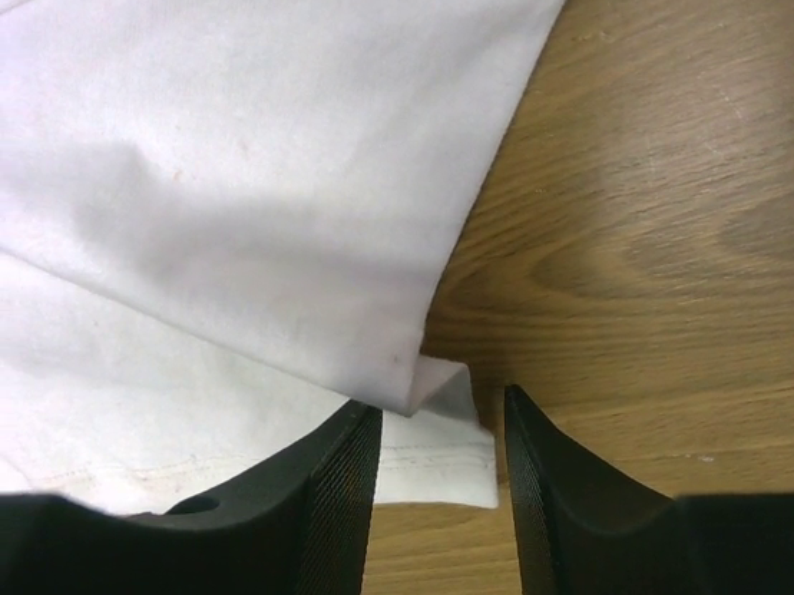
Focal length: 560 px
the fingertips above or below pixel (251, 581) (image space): above
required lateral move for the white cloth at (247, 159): left
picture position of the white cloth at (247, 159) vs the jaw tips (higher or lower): higher
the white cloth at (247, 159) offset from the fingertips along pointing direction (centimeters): 2.5
